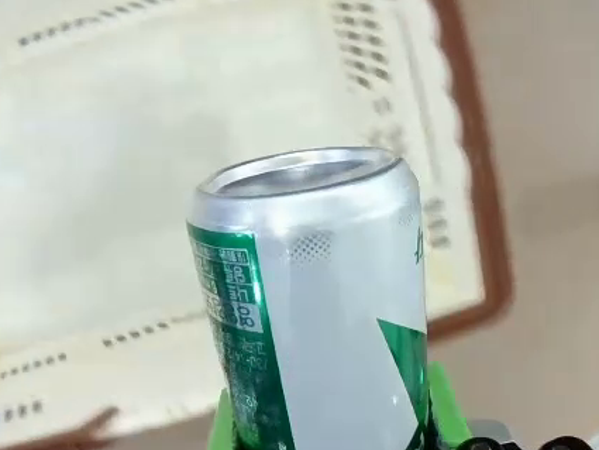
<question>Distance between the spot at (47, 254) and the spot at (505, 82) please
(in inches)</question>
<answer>Somewhere around 18.0 in.</answer>
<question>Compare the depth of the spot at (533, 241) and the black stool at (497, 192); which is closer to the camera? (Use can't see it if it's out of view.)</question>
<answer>can't see it</answer>
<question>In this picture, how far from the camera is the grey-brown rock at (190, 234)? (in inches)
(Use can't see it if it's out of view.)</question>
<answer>can't see it</answer>
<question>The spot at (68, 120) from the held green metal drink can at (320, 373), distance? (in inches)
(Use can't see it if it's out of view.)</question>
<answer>Around 14.7 in.</answer>
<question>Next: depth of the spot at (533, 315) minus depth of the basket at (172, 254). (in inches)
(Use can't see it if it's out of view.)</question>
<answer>can't see it</answer>
